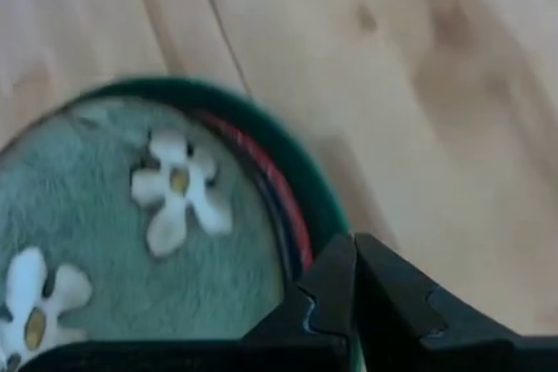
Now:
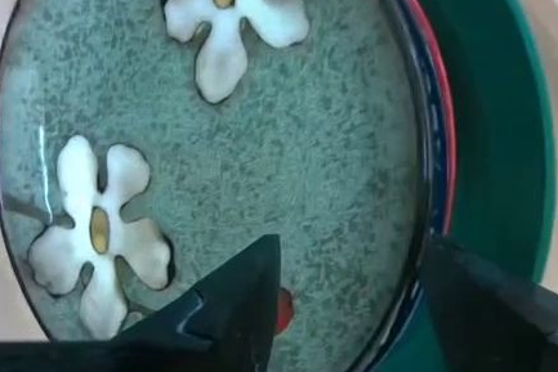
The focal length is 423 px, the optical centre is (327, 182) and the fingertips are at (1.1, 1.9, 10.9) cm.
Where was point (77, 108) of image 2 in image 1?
[40, 225]
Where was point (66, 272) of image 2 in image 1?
out of view
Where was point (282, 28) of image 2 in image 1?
[215, 223]
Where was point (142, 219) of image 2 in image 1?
[77, 328]
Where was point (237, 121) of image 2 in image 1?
[171, 275]
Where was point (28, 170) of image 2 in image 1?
out of view
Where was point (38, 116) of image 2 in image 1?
[2, 222]
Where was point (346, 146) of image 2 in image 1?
[242, 313]
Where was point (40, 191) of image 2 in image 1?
out of view
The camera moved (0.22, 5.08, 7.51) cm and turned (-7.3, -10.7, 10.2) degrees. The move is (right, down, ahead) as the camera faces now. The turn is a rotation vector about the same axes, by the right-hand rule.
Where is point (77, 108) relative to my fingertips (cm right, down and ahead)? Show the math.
Match in image 1: (40, 225)
Lens distortion: small
With the camera's turn undone = (40, 225) rotated by (7.3, 10.7, -10.2) degrees = (151, 208)
Disparity in y = 208 - 108 = 100 px
Pixels from centre = 208 - 182 = 26 px
Depth = (focal length * move down - pixels from centre * move ahead) / disparity = (423 * 5.08 - 26 * 7.51) / 100 = (2148.84 - 195.26) / 100 = 1953.58 / 100 = 19.5 cm
Right of the camera = (x - centre x) * depth / focal length = (77 - 327) * 19.5 / 423 = -11.5 cm
Down from the camera = (y - centre y) * depth / focal length = (108 - 182) * 19.5 / 423 = -3.4 cm
Offset = (right, down, depth) - fingertips = (-11.5, -3.4, 19.5) - (1.1, 1.9, 10.9) = (-12.6, -5.3, 8.6) cm
Would closing now pinch that exact spot? no
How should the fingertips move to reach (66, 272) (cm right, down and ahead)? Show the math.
Match in image 1: out of view, so can't triangulate
Depth by eye ≈ 19.4 cm
Right of the camera = (x - centre x) * depth / focal length = (66 - 327) * 19.4 / 423 = -12.0 cm
Down from the camera = (y - centre y) * depth / focal length = (272 - 182) * 19.4 / 423 = 4.1 cm
Offset = (right, down, depth) - fingertips = (-12.0, 4.1, 19.4) - (1.1, 1.9, 10.9) = (-13.1, 2.2, 8.5) cm
Would closing now pinch that exact spot? no
